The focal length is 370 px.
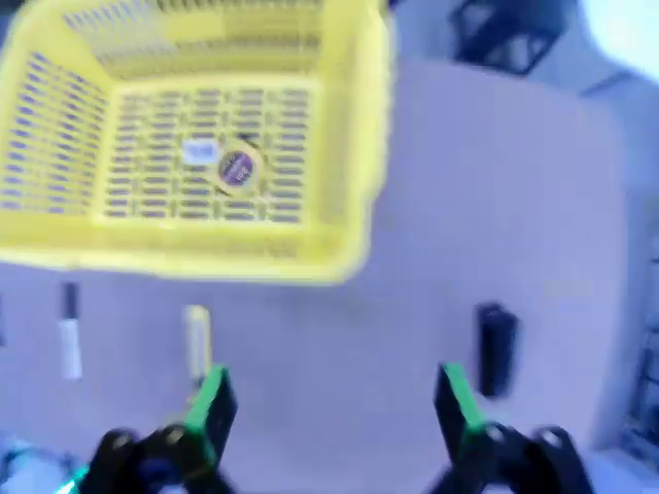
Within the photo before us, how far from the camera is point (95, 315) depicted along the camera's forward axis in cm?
41.6

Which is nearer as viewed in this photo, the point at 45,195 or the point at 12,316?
the point at 45,195

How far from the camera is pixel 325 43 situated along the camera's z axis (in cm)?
33.1

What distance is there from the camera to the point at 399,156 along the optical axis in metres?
0.42

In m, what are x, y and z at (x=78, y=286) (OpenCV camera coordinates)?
(-0.330, 0.040, 0.413)

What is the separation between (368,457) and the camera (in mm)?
435

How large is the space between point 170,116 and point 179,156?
0.06m

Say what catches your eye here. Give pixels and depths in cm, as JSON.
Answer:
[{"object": "tape measure", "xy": [235, 168], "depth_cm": 38.9}, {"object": "basket", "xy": [207, 262], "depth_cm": 23.0}]

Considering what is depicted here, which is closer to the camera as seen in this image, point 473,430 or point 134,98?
point 473,430

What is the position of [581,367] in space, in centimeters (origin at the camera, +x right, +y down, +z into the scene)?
(37.1, 16.5, 44.5)

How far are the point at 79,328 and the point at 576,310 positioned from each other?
682 mm

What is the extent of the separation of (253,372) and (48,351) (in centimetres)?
31.0

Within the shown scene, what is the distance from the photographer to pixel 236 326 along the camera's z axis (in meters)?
0.42

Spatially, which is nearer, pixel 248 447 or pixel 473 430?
pixel 473 430

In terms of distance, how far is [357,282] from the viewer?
428mm

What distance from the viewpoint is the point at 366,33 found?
0.769ft

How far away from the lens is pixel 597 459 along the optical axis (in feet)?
1.49

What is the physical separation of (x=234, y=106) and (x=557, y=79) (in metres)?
1.58
